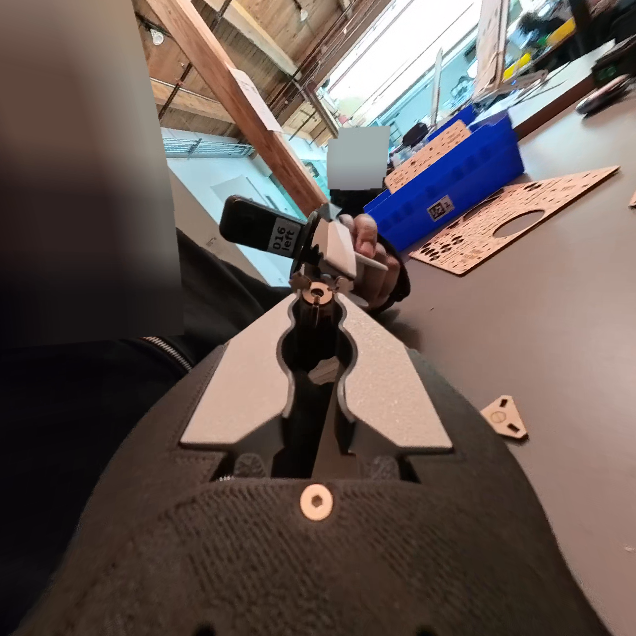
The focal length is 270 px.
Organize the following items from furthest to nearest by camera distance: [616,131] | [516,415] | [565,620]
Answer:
[616,131], [516,415], [565,620]

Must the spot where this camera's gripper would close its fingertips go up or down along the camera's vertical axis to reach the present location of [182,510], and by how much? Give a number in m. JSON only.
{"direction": "down", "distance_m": 0.050}

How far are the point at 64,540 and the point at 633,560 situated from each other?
27.0cm

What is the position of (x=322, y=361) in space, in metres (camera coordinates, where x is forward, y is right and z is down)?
(0.423, 0.008, 0.069)

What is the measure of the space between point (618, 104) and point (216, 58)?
6.808 ft

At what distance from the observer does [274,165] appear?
187.4 cm

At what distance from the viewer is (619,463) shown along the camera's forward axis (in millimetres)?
110

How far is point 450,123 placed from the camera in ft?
5.076

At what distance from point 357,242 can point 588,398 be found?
6.55 inches

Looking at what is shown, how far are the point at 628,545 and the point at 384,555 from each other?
11.7cm

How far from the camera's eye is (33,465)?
161mm

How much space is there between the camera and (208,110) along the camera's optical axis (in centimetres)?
423.3

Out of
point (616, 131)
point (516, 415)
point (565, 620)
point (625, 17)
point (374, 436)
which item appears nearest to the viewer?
point (565, 620)

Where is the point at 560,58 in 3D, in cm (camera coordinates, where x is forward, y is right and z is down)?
(300.7, 273.1, -292.9)

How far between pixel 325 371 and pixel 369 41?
6783 mm

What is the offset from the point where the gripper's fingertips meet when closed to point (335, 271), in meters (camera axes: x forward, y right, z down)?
(0.013, 0.011, -0.015)

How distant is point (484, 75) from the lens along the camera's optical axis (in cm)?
100.8

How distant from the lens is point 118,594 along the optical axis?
0.130 ft

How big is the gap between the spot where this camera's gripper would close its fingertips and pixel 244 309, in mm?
255

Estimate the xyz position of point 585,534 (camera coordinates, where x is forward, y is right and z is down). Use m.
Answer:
(0.101, 0.102, 0.082)

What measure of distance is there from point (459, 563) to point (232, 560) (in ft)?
0.120

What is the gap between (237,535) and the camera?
0.150 ft

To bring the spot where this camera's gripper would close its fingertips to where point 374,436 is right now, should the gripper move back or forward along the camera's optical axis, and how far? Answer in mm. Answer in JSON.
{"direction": "back", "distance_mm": 86}

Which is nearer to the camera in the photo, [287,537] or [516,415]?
[287,537]

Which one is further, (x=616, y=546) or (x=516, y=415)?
(x=516, y=415)

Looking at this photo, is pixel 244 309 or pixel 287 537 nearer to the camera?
pixel 287 537

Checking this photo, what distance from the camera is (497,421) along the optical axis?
0.153 meters
